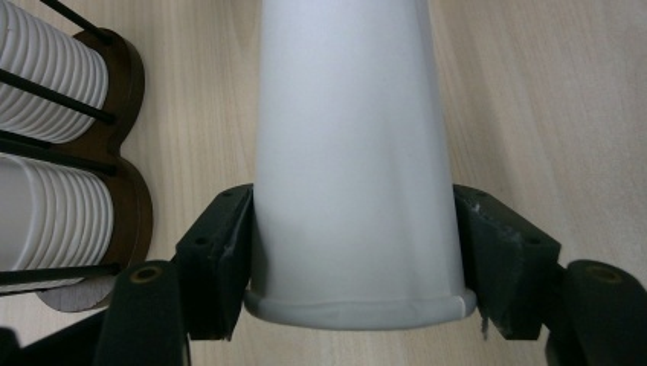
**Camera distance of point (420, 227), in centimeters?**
6.5 centimeters.

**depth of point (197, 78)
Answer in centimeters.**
22.4 centimeters.

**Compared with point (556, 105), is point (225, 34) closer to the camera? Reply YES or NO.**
NO.

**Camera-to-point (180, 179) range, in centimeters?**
21.4 centimeters.

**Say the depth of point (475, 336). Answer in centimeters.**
14.7 centimeters.

